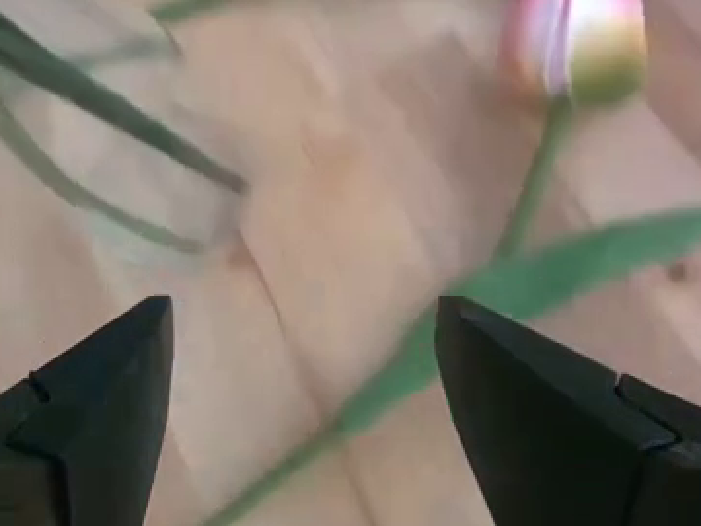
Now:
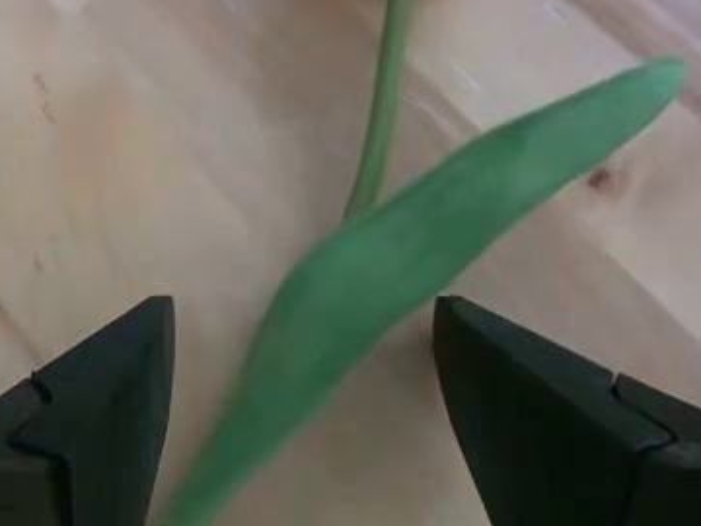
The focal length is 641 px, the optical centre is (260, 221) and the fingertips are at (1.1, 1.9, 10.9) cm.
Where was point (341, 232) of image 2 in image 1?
[484, 271]
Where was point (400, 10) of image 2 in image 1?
[554, 135]
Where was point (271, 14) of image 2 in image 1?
[466, 120]
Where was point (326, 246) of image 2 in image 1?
[472, 277]
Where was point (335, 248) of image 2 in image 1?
[482, 278]
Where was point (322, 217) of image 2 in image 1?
[476, 257]
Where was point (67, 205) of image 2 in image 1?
[309, 218]
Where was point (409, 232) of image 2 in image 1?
[530, 278]
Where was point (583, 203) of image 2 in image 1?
[660, 287]
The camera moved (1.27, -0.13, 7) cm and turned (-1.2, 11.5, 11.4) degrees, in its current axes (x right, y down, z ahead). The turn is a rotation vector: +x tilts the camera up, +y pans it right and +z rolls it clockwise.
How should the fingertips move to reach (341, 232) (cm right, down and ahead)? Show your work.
In image 1: (484, 271)
Lens distortion: small, but the shift is too small to rely on once the turn is undone
Depth by eye ≈ 10.9 cm
Right of the camera = (x - centre x) · depth / focal length = (341 - 260) · 10.9 / 641 = 1.4 cm
Down from the camera = (y - centre y) · depth / focal length = (232 - 221) · 10.9 / 641 = 0.2 cm
From the fingertips = (right, down, depth) - fingertips = (1.4, 0.2, 10.9) - (1.1, 1.9, 10.9) = (0.3, -1.7, 0.0) cm
Between the fingers? maybe
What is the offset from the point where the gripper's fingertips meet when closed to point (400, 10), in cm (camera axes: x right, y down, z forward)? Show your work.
In image 1: (554, 135)
Lens distortion: small
Without the rotation = (554, 135) rotated by (1.2, -11.5, -11.4) degrees = (389, 86)
Disparity in y = 86 - 10 = 76 px
Pixels from centre = 86 - 221 = -135 px
Depth = (focal length · move down - pixels from centre · move ahead) / disparity = (641 · (-0.13) - (-135) · 7) / 76 = (-83.33 - (-945)) / 76 = 861.67 / 76 = 11.3 cm
Right of the camera = (x - centre x) · depth / focal length = (400 - 260) · 11.3 / 641 = 2.5 cm
Down from the camera = (y - centre y) · depth / focal length = (10 - 221) · 11.3 / 641 = -3.7 cm
From the fingertips = (right, down, depth) - fingertips = (2.5, -3.7, 11.3) - (1.1, 1.9, 10.9) = (1.4, -5.6, 0.4) cm
Between the fingers? no
